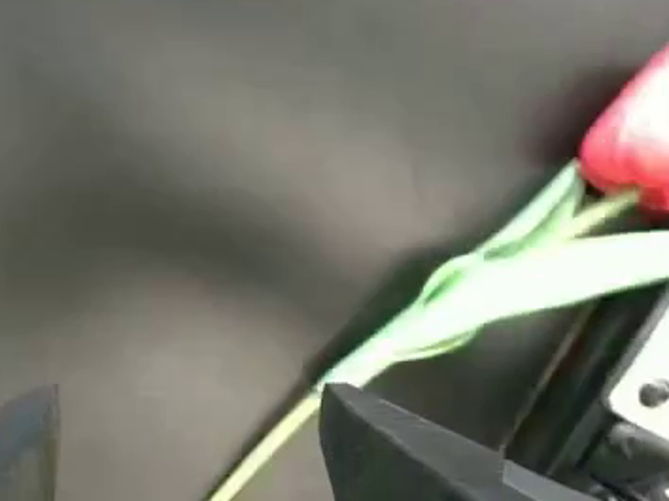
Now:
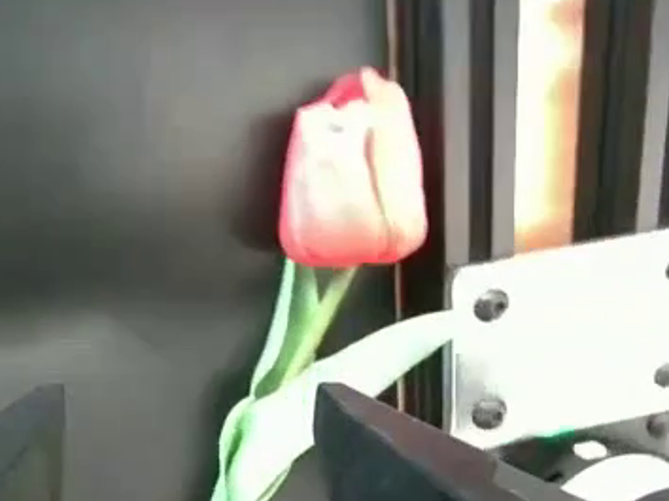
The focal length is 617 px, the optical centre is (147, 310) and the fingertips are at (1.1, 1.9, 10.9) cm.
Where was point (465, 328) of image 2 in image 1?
out of view
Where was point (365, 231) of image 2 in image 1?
out of view
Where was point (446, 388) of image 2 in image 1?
[626, 358]
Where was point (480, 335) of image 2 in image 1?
out of view
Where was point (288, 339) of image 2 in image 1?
[527, 234]
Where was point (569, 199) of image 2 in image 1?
out of view
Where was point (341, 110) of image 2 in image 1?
out of view
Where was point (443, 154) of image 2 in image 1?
out of view
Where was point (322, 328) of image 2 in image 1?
[566, 238]
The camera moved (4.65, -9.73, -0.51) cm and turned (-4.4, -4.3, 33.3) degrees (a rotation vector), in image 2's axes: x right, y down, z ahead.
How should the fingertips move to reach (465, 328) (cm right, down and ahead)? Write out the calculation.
Match in image 1: out of view, so can't triangulate
Depth: about 14.8 cm
Right of the camera = (x - centre x) * depth / focal length = (465 - 147) * 14.8 / 617 = 7.6 cm
Down from the camera = (y - centre y) * depth / focal length = (328 - 310) * 14.8 / 617 = 0.4 cm
From the fingertips = (right, down, depth) - fingertips = (7.6, 0.4, 14.8) - (1.1, 1.9, 10.9) = (6.5, -1.5, 3.9) cm
Between the fingers? no
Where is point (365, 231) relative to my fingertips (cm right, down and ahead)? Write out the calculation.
Match in image 1: out of view, so can't triangulate
Depth: about 13.9 cm
Right of the camera = (x - centre x) * depth / focal length = (365 - 147) * 13.9 / 617 = 4.9 cm
Down from the camera = (y - centre y) * depth / focal length = (231 - 310) * 13.9 / 617 = -1.8 cm
From the fingertips = (right, down, depth) - fingertips = (4.9, -1.8, 13.9) - (1.1, 1.9, 10.9) = (3.8, -3.7, 3.0) cm
Between the fingers? no
